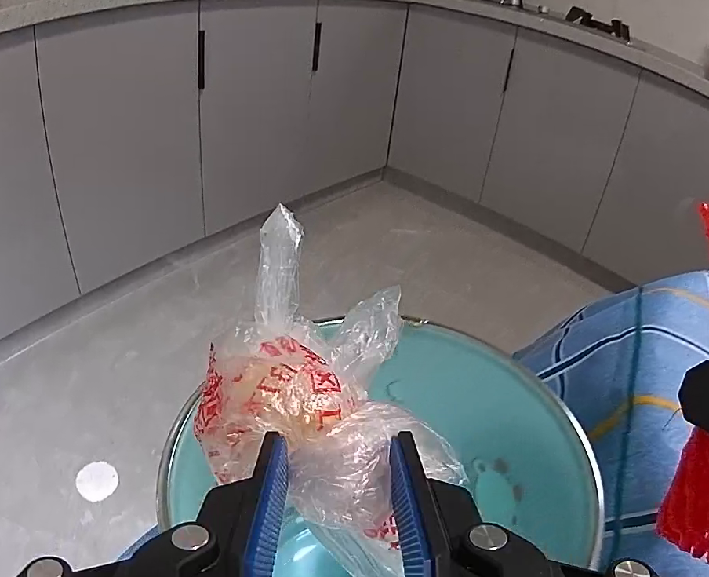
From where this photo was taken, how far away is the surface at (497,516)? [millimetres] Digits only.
302
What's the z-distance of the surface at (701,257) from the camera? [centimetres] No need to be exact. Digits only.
121
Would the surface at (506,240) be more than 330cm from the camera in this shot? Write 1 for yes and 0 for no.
0
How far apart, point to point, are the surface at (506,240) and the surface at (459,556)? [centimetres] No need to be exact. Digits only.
171
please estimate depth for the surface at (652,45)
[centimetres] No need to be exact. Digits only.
145
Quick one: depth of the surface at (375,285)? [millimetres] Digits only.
1379
